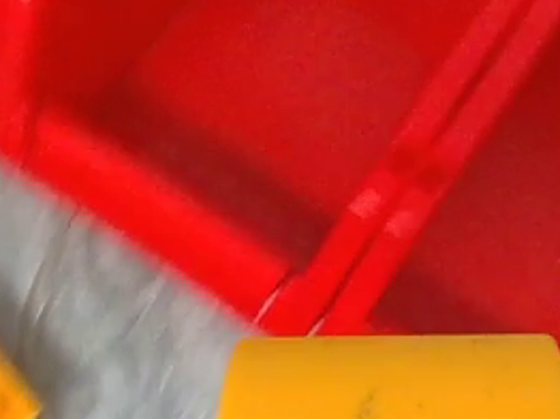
Prompt: the depth at the point at (x=394, y=323)?
Response: 0.29 m.

Prompt: the depth at the point at (x=550, y=33)?
Response: 0.24 m.

Prompt: the depth at the point at (x=191, y=137)?
Response: 0.31 m.

Prompt: the depth at the point at (x=413, y=129)?
Response: 0.23 m.

Prompt: the depth at the point at (x=488, y=199)?
Response: 0.31 m.

